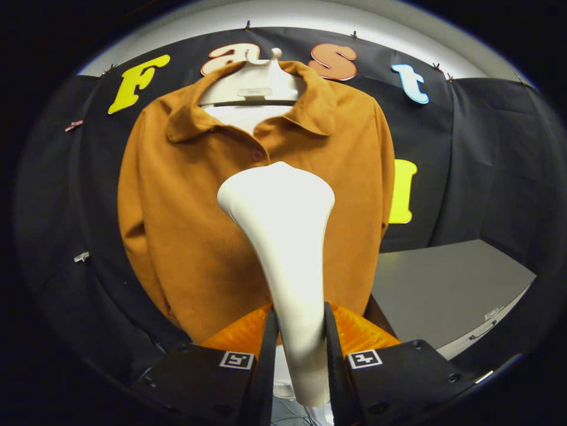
Input: Along the viewing direction, how far away is the spot at pixel (382, 267)? In inches, please.
Output: 14.6 inches.
Input: Which is the closer of the two, the spot at pixel (442, 263) or the spot at pixel (152, 207)?
Output: The spot at pixel (152, 207).
Input: Under 20 inches from the camera, the spot at pixel (441, 145)? (Y/N)
Output: N.
Input: Which of these two is further from the camera: the spot at pixel (225, 313), the spot at pixel (278, 323)?
Output: The spot at pixel (225, 313).
